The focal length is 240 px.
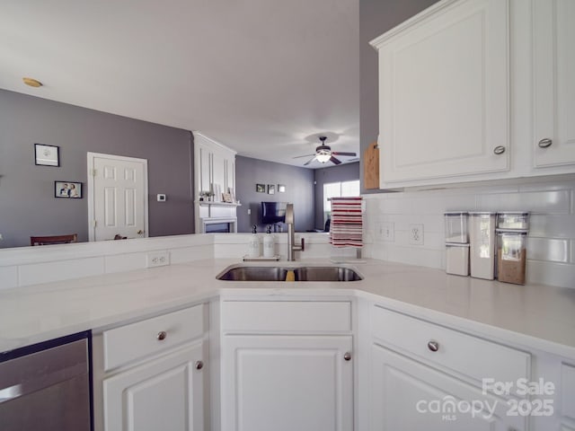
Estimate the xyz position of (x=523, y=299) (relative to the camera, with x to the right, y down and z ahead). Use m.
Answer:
(0.81, 0.29, 0.82)

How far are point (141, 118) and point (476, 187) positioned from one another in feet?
15.0

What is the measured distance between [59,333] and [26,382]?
13cm

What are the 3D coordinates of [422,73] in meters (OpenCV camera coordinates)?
(0.59, -0.62, 1.04)

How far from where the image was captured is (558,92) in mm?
743

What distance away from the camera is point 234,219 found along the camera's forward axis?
5.83 metres

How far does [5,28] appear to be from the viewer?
1.97 m

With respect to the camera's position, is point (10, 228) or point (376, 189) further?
point (10, 228)

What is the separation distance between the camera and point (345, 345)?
99 cm

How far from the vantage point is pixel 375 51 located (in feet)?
5.35

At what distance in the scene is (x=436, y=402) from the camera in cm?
77

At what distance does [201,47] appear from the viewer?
2.21 m

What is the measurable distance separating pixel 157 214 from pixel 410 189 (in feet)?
13.3

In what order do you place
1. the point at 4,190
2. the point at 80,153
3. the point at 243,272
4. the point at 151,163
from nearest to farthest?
the point at 243,272
the point at 4,190
the point at 80,153
the point at 151,163

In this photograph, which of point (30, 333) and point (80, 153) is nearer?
point (30, 333)

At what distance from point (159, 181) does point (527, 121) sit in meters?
4.56

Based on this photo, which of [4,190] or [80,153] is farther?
[80,153]

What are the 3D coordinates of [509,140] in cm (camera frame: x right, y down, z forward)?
(78, -26, 84)

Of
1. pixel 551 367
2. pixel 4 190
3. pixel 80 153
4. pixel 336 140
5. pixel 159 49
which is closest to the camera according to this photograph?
pixel 551 367

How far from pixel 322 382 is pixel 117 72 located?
343cm

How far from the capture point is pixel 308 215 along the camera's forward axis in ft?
27.8

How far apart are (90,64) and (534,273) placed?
151 inches

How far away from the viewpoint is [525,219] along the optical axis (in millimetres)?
974
